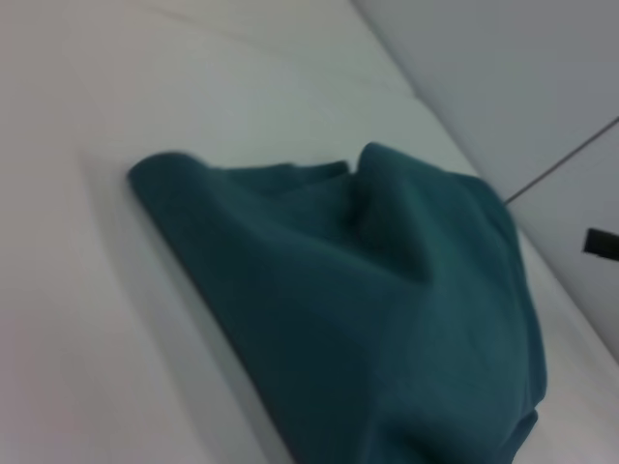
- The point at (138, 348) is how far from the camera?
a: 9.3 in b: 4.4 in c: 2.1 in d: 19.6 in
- a
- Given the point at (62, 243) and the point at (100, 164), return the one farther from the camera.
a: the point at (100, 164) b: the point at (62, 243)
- a
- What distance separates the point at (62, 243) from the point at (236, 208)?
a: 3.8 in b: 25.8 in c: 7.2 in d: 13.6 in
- a
